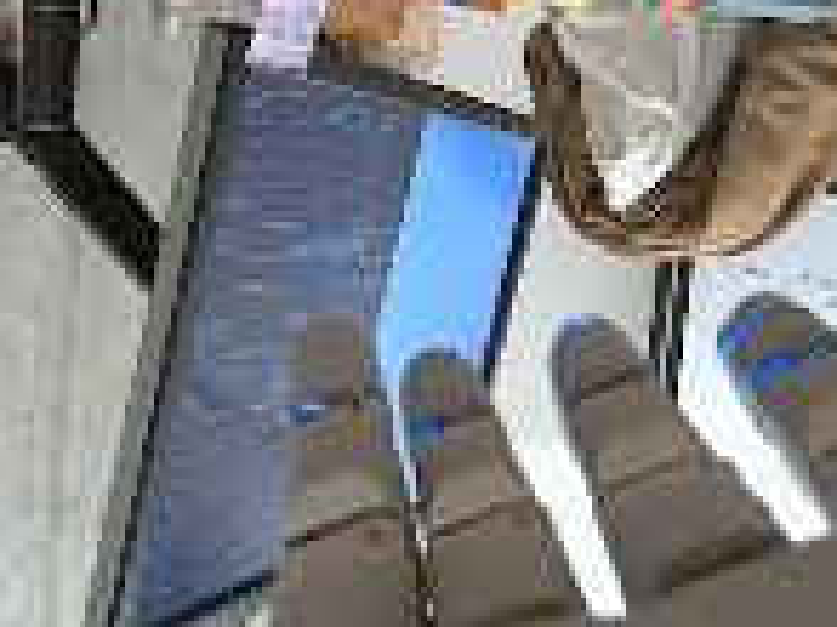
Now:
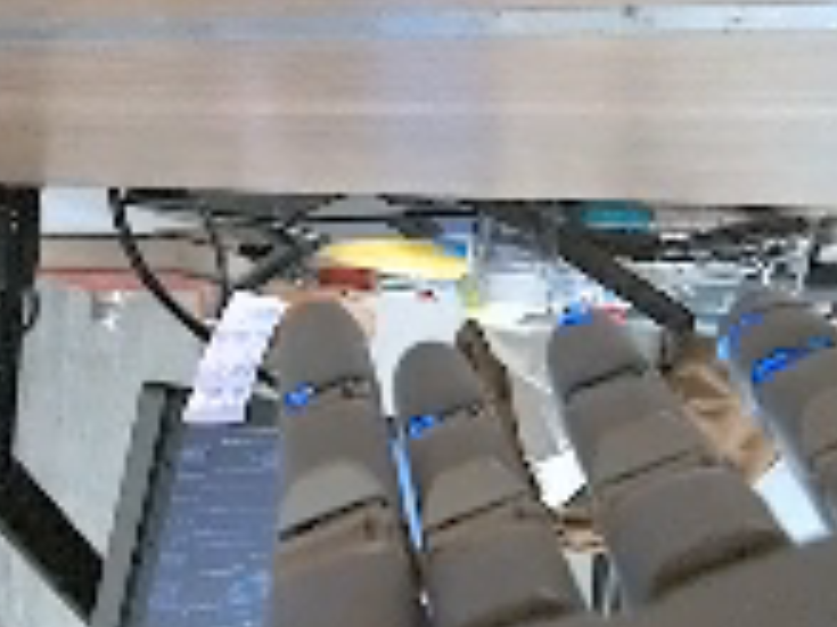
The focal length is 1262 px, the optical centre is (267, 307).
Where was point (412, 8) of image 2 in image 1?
out of view
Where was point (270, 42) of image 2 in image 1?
out of view
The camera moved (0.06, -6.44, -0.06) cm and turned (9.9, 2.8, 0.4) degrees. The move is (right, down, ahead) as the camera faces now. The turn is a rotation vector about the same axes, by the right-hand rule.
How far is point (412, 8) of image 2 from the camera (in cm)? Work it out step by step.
Same point in image 1: out of view, so can't triangulate
Estimated depth ≈ 32.6 cm
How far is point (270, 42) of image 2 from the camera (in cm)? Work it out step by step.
Same point in image 1: out of view, so can't triangulate
Estimated depth ≈ 36.8 cm
